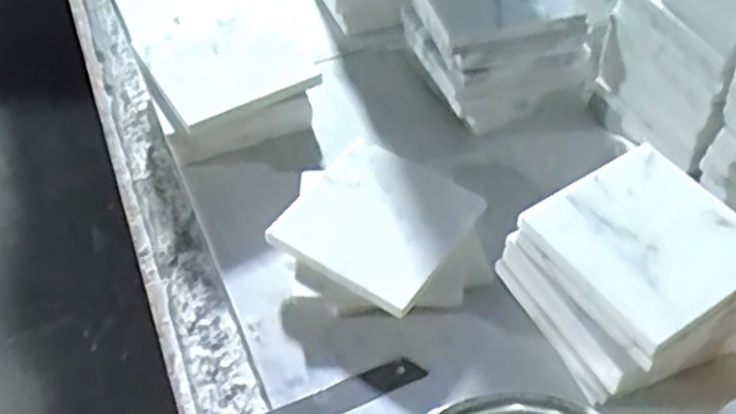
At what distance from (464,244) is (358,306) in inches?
2.94

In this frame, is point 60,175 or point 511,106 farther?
point 60,175

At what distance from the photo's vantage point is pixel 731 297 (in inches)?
15.92

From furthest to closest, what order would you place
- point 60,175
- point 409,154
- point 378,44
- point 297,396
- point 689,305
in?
1. point 60,175
2. point 378,44
3. point 409,154
4. point 297,396
5. point 689,305

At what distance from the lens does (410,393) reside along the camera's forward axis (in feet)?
1.514

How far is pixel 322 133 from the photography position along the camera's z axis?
0.570 meters

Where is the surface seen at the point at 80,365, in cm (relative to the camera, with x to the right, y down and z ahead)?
(-43.9, 24.3, 123.4)

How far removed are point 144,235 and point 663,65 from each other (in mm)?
358

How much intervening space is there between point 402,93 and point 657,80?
18.4 cm

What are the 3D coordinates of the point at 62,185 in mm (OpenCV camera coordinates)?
(-490, -34, 1292)

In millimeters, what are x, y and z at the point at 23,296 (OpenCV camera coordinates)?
(-532, 138, 1247)

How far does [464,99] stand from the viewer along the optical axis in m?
0.555

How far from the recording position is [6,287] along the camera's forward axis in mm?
1253

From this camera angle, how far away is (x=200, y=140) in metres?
0.537

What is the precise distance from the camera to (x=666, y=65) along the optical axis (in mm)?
500

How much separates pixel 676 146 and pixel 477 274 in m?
0.173

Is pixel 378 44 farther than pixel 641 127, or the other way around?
pixel 378 44

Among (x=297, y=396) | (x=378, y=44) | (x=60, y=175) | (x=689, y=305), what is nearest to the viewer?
(x=689, y=305)

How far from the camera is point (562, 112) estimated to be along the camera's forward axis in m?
0.592

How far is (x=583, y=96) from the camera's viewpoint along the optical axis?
592 mm

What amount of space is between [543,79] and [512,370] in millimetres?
216

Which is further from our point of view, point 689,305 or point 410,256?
point 410,256

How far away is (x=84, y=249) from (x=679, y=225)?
1042 mm
